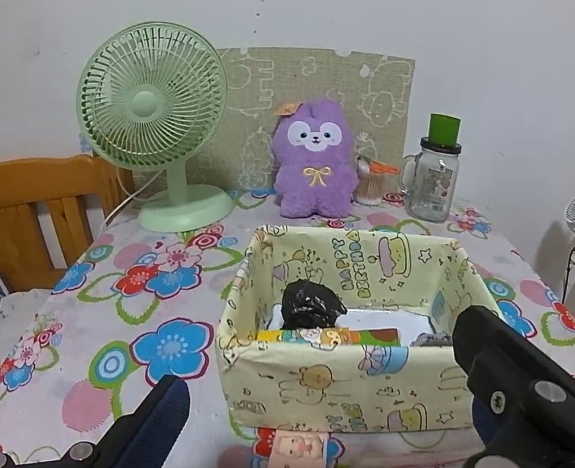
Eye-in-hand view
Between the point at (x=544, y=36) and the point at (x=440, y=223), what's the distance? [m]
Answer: approx. 0.519 metres
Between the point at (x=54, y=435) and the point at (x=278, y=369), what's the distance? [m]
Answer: approx. 0.221 metres
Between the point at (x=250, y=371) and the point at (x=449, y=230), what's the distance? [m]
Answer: approx. 0.469 metres
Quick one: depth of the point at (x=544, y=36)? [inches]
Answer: approx. 20.1 inches
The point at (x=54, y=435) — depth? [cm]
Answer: approx. 21.2 centimetres
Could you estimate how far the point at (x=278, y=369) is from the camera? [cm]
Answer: approx. 18.9 centimetres
